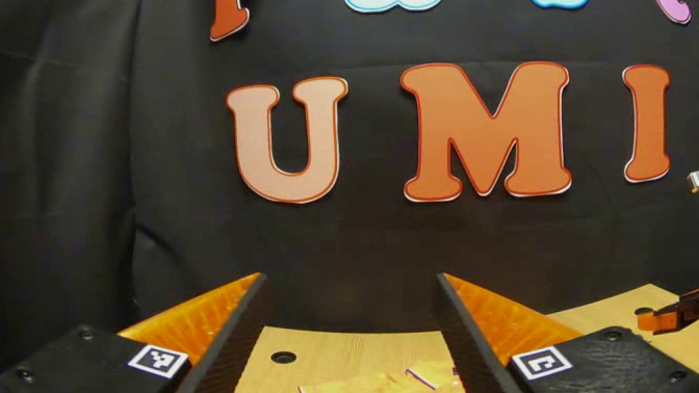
Can you tell me whether the point at (182,143) or the point at (338,97) is closer to the camera? Answer: point at (338,97)
Can you tell me whether the point at (289,368) or the point at (280,309) is closer to the camera? Answer: point at (289,368)
Tell me how far into the scene the point at (540,250) sits, measured from the camera. In centimeters, please. Round it. Just the number. Answer: 64
Would you say the point at (274,162) lies more than 30 cm from where the camera is? Answer: Yes
